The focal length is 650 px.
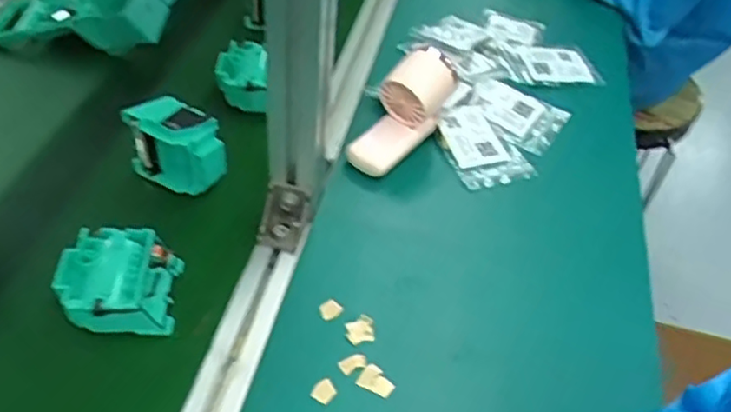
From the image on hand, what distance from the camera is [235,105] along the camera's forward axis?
25.55 inches

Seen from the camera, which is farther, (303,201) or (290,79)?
(303,201)

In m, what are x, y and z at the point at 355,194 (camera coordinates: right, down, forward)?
(-0.009, -0.011, 0.607)

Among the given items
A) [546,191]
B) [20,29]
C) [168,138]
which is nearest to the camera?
[168,138]

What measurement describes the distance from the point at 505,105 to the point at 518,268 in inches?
6.60

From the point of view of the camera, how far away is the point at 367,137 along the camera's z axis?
0.60m

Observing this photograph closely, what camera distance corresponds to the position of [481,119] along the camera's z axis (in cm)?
65.4

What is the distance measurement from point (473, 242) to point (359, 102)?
18.2cm

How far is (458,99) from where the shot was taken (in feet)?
2.15

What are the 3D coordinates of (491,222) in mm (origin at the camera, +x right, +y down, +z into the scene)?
(120, 16, 623)

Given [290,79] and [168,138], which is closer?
[290,79]

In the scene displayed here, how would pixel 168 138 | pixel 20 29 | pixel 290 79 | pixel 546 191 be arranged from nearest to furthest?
pixel 290 79 → pixel 168 138 → pixel 546 191 → pixel 20 29

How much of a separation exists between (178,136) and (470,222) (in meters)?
0.28

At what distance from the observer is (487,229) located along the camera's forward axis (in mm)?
628

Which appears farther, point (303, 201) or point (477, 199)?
point (477, 199)

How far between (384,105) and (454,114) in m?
0.07

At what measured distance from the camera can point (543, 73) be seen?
703mm

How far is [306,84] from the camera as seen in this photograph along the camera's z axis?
18.45 inches

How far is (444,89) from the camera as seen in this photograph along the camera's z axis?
60.4cm

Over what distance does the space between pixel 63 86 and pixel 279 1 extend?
39.0cm

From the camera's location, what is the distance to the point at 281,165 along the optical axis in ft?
1.74

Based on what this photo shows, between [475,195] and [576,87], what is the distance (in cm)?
19.7

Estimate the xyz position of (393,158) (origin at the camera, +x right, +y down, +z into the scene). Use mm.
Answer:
(26, -44, 613)
